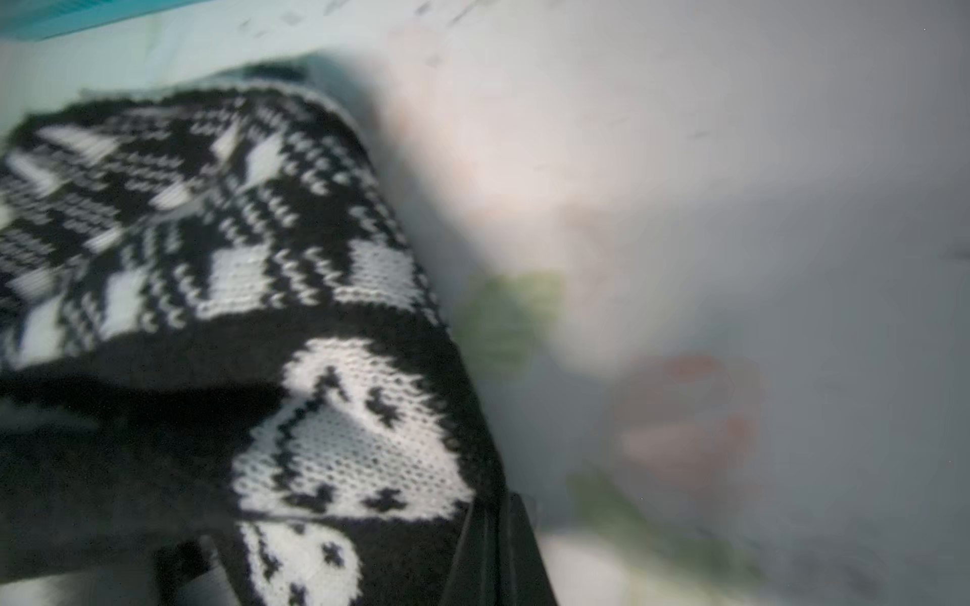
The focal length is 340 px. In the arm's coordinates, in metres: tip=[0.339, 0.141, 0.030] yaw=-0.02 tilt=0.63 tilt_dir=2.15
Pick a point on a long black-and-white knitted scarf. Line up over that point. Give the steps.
Long black-and-white knitted scarf: at (281, 279)
Going straight down, the gripper lands at: (507, 481)
Error right in the picture ~ -0.051 m
Error up in the picture ~ 0.058 m
Picture right, in the arm's axes = (cos(yaw), sin(yaw)) = (cos(-0.02), sin(-0.02)) = (1.000, -0.020)
Picture up, in the arm's axes = (-sin(yaw), cos(yaw)) = (0.020, 1.000)
Move = error right * picture right + error up * picture up = -0.051 * (1.000, -0.020) + 0.058 * (0.020, 1.000) = (-0.050, 0.059) m
Goal = tip + move = (0.339, 0.141) + (-0.050, 0.059) = (0.289, 0.200) m
Distance to move = sqrt((-0.050)**2 + 0.059**2) = 0.077 m
Already lined up (within 0.02 m)? 0.077 >= 0.02, so no
